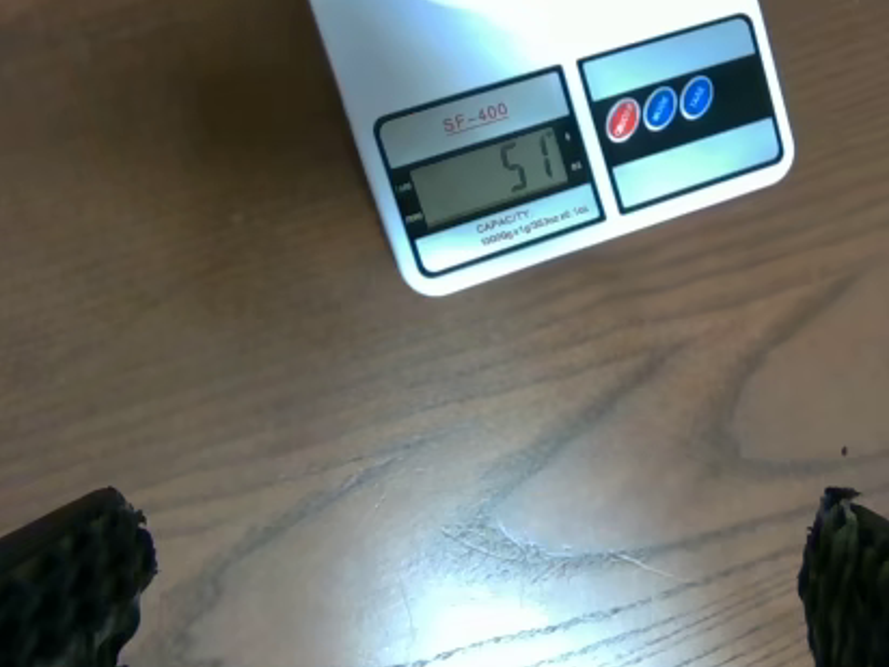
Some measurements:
Q: what correction lines the end effector up with the display located at (510, 171)? horizontal and vertical
A: Right 1.0 centimeters, then up 0.5 centimeters
Q: What is the two-direction offset between the gripper axis and the scale located at (549, 46)?
a) right 2.3 centimeters, then up 4.3 centimeters
b) left 2.3 centimeters, then up 4.3 centimeters
c) left 2.3 centimeters, then down 4.3 centimeters
d) right 2.3 centimeters, then down 4.3 centimeters
A: a) right 2.3 centimeters, then up 4.3 centimeters
